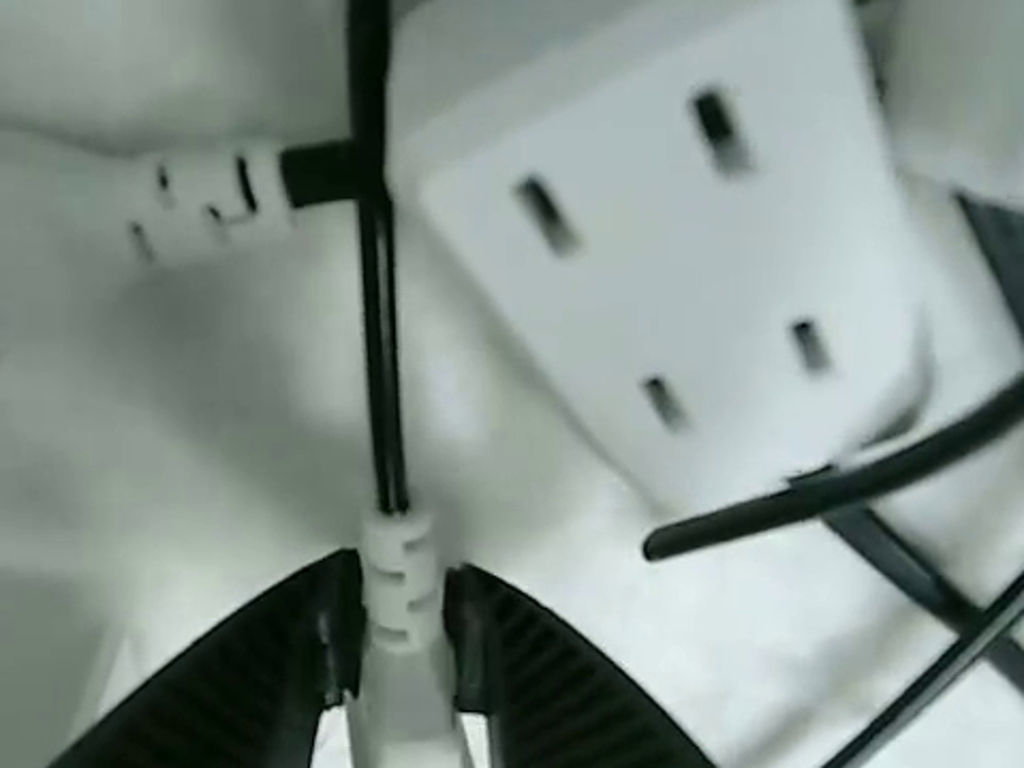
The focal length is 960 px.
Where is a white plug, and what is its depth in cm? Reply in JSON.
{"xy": [409, 745], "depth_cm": 11.5}
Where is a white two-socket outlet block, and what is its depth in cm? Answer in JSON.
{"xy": [642, 142], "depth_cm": 6.2}
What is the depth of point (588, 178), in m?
0.06
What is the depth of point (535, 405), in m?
0.11
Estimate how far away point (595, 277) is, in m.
0.07
